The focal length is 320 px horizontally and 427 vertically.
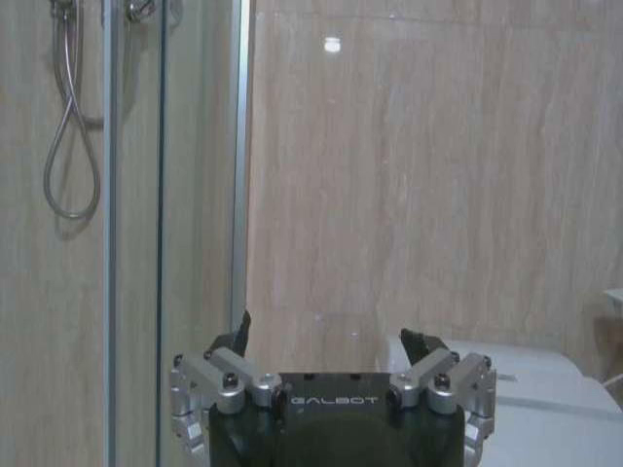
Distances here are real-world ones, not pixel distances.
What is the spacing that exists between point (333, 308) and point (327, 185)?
0.235m

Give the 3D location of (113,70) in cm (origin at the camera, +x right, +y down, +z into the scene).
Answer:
(-26.2, -16.4, 41.6)

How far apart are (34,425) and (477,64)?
1326 millimetres

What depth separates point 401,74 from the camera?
792mm

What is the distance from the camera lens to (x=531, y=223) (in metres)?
0.786

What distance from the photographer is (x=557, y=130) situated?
77.7 cm

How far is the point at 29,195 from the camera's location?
81.5 centimetres

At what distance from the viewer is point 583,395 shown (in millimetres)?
501

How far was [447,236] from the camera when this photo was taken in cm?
79.9

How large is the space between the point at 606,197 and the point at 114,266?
104.8cm

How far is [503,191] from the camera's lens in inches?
31.14

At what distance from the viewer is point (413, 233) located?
2.626ft

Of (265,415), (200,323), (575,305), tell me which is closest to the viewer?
(265,415)

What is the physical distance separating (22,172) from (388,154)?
941 millimetres

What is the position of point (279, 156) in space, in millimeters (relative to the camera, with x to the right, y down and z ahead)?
(-82, -153, 801)

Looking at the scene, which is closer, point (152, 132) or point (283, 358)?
point (152, 132)

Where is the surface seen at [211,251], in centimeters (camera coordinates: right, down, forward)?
(-22.1, 2.5, 69.6)

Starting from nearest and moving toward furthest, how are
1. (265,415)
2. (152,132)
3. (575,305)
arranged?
(265,415)
(152,132)
(575,305)

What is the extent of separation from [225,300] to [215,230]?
0.133 meters

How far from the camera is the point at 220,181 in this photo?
0.718m

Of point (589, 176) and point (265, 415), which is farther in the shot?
point (589, 176)

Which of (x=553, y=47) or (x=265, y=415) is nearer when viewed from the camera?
(x=265, y=415)

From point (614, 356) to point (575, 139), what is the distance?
41.2 cm
